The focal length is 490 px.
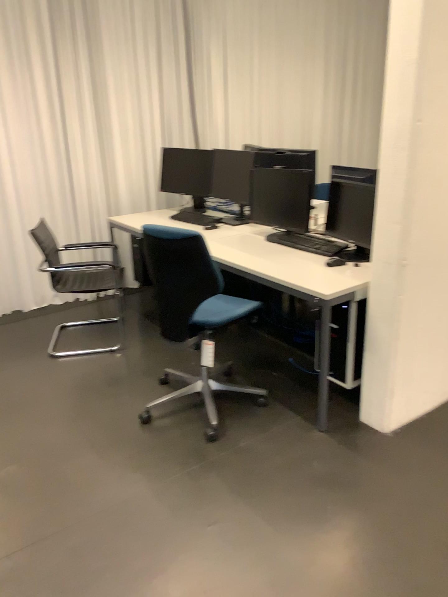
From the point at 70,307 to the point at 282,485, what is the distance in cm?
266

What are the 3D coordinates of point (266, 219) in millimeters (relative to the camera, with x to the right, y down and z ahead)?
(285, -482, 3277)

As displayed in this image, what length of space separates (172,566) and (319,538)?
0.54m

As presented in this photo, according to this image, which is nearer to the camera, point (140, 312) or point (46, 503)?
point (46, 503)

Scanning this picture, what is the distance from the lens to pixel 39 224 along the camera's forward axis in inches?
126

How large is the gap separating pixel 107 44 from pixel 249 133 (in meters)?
1.50

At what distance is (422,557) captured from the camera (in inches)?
68.6

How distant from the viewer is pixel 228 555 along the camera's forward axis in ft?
5.81

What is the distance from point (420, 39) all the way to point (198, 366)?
2.06m

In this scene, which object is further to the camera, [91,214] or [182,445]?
[91,214]

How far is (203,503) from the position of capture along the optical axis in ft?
6.61

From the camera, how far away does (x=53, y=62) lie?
370 cm

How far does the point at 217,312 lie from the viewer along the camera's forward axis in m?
2.45

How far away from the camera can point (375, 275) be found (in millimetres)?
2279

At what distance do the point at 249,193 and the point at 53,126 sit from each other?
1640mm

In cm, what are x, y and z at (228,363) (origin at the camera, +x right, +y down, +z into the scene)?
(3, 42, 288)

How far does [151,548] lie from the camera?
71.4 inches

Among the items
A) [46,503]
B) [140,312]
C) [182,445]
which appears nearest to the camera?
[46,503]

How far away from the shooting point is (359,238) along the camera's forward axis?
106 inches

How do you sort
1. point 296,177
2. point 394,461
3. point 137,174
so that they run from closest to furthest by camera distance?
1. point 394,461
2. point 296,177
3. point 137,174

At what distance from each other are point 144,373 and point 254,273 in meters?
1.00

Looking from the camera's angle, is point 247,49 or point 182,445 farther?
point 247,49

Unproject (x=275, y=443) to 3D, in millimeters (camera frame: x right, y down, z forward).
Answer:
(253, 731, 2391)
